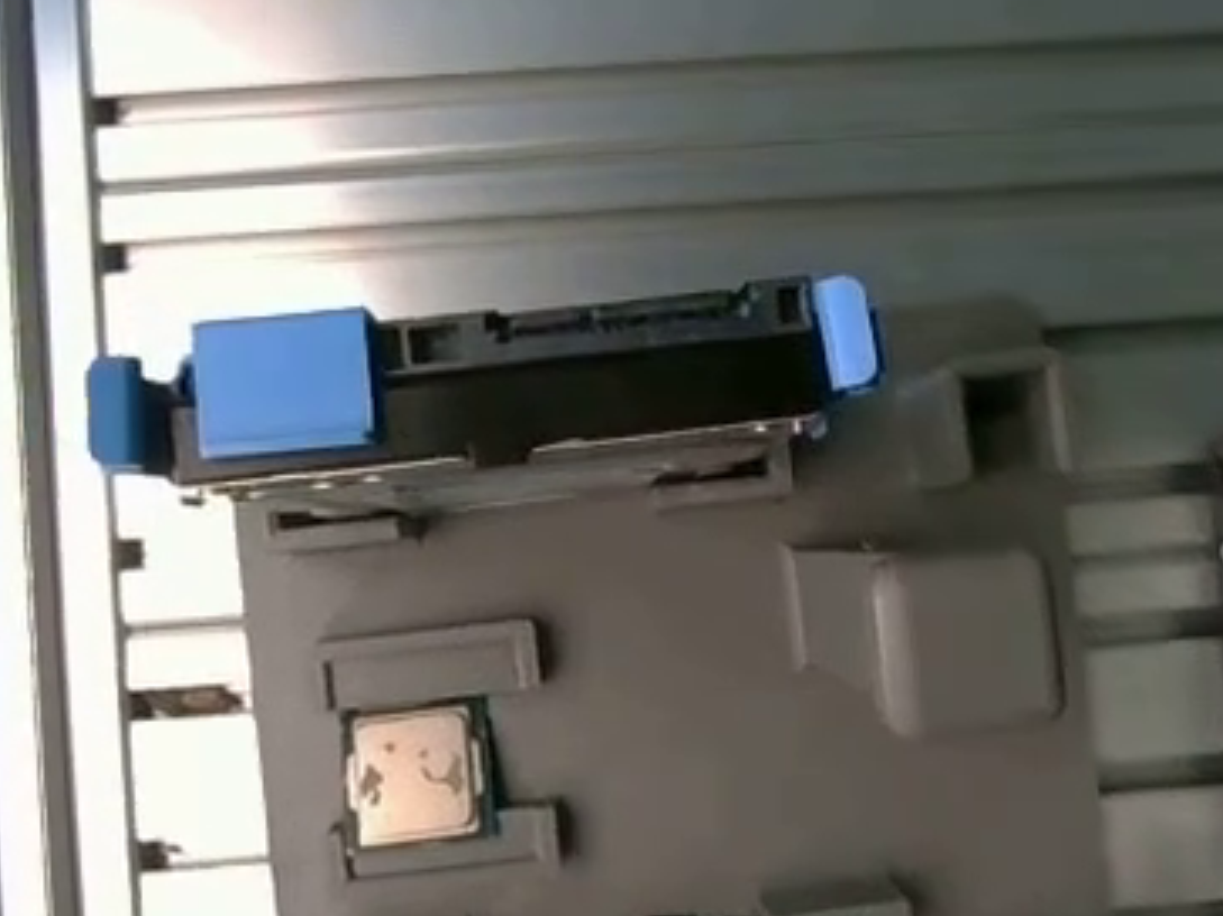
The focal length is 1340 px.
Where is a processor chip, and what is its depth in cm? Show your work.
Position in the image: (416, 789)
Edges: (349, 783), (480, 771)
Span in pixels = √((480 − 349)² + (783 − 771)²) = 132 px
Actual span ≈ 3.3 cm
Distance from the camera = focal length × actual span ÷ span in pixels = 1340 × 3.3 ÷ 132 = 33.5 cm
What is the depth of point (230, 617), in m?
0.36
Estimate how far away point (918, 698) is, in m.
0.21
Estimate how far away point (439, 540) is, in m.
0.35
